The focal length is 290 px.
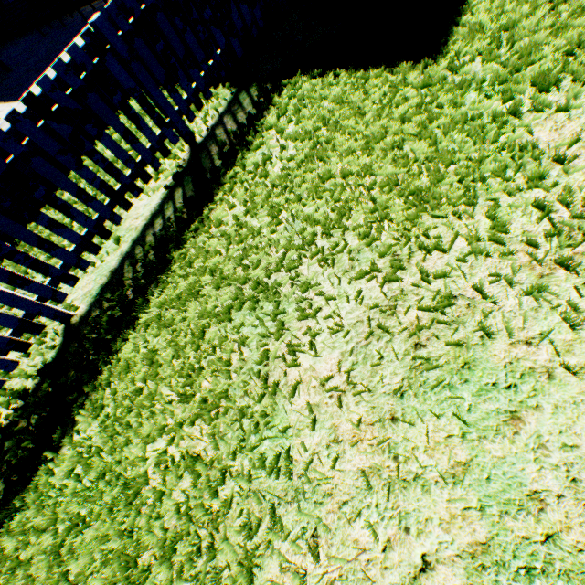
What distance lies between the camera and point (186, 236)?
3.06m

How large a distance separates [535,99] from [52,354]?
5.00m

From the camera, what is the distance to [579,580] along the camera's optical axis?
1216 millimetres

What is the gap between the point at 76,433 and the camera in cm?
258

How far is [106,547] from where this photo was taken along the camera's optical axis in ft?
6.65

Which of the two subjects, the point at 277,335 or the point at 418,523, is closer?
the point at 418,523

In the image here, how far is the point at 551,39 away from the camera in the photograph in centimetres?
231

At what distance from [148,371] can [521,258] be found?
286cm

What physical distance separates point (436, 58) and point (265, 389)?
10.8 ft

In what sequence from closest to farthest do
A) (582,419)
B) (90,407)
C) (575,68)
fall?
(582,419), (575,68), (90,407)

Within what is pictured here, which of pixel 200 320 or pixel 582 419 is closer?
pixel 582 419

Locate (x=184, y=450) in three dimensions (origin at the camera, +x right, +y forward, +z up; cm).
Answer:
(-76, 205, -110)

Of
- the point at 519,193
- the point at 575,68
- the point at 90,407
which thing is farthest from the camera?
the point at 90,407

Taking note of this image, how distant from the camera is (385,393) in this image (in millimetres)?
1781

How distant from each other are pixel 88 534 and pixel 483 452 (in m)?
2.67

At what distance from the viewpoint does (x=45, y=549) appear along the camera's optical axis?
220cm

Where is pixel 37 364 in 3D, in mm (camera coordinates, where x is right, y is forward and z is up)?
(-2801, 3207, -787)

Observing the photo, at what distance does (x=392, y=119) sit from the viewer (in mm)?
2637

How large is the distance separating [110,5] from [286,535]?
180 inches

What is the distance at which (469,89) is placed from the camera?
249cm

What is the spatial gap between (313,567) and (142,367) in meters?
1.94

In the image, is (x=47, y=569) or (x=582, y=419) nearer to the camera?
(x=582, y=419)

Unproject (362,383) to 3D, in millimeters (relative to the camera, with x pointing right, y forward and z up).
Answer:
(429, 1793, -558)
